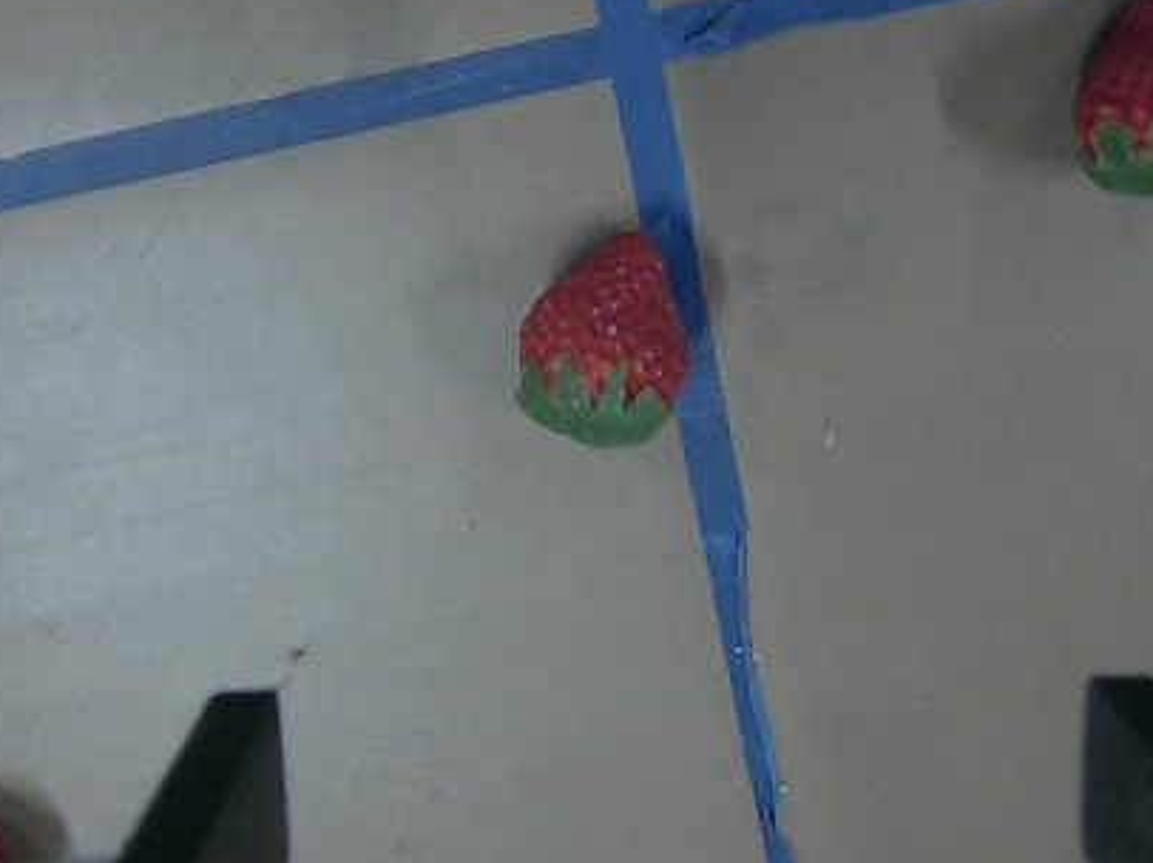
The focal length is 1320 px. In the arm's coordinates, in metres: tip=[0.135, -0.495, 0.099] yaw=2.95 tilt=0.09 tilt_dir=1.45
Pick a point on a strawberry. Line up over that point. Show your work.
Strawberry: pixel (606, 356)
Spot straight below the gripper: (637, 427)
Offset right in the image ~ -0.007 m
Offset up in the image ~ 0.024 m
Image right, in the arm's axes = (cos(yaw), sin(yaw)) = (cos(2.95), sin(2.95)) = (-0.982, 0.190)
Image up, in the arm's axes = (-sin(yaw), cos(yaw)) = (-0.190, -0.982)
Move = offset right * image right + offset up * image up = -0.007 * (-0.982, 0.190) + 0.024 * (-0.190, -0.982) = (0.002, -0.025) m
Target = tip + move = (0.135, -0.495) + (0.002, -0.025) = (0.137, -0.520) m
Distance to move = sqrt(0.002**2 + (-0.025)**2) = 0.025 m
Already lined up (within 0.02 m)? 0.025 >= 0.02, so no
